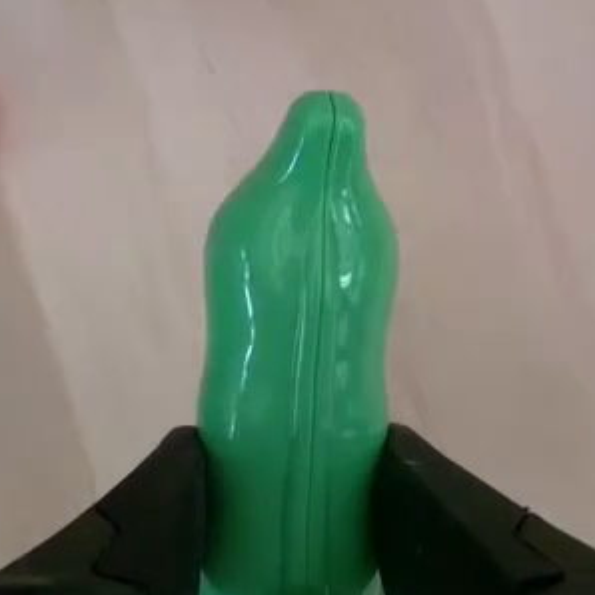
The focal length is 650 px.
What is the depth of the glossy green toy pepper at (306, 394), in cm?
9.5
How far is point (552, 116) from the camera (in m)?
0.159
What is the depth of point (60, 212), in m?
0.183
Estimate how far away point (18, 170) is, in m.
0.186
